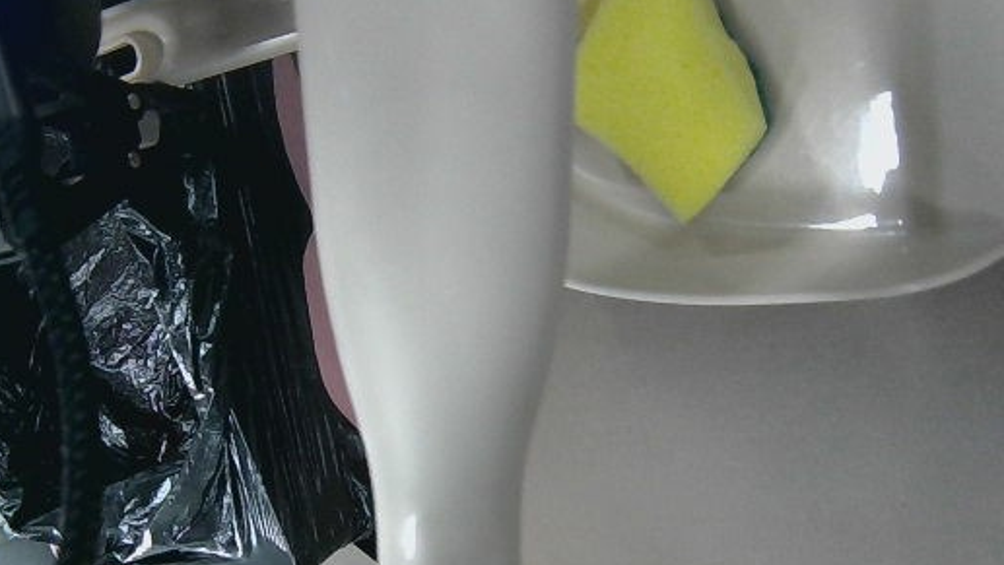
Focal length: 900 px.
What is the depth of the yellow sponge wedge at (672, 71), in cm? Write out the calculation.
Physical size ≈ 6.4 cm
Opposite edges: (599, 2), (755, 149)
Size in pixels = √((755 − 599)² + (149 − 2)²) = 214 px
Depth = focal length × physical size ÷ size in pixels = 900 × 6.4 ÷ 214 = 26.9 cm
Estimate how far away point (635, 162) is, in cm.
28.6
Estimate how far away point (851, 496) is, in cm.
29.8
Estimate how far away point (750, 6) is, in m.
0.26
